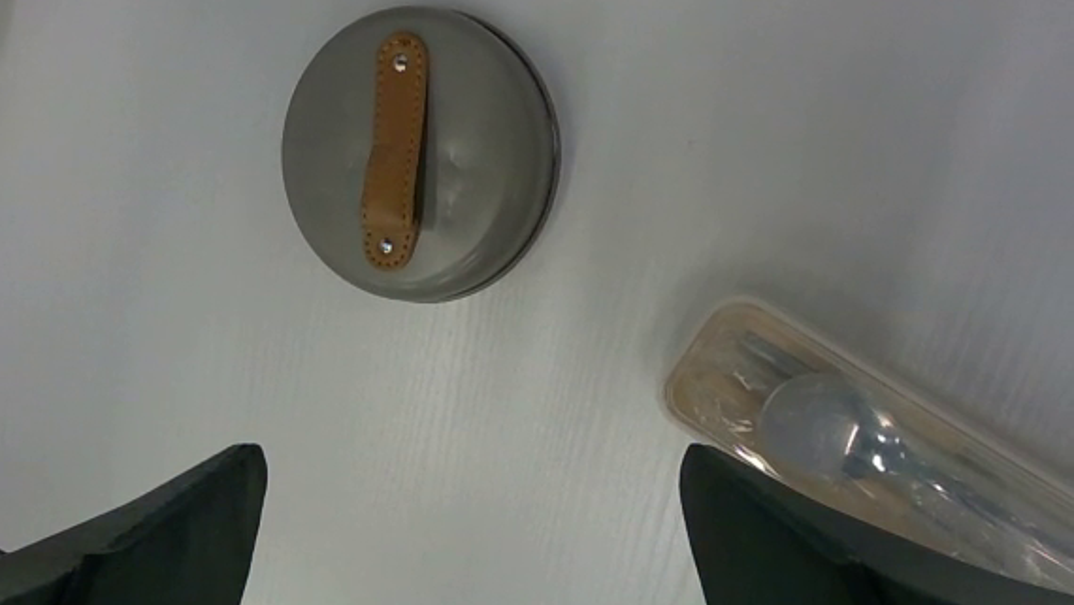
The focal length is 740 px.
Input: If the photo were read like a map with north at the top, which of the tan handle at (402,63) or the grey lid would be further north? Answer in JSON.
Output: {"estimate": "the tan handle"}
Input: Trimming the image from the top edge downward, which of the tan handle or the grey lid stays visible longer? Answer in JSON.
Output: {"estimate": "the grey lid"}
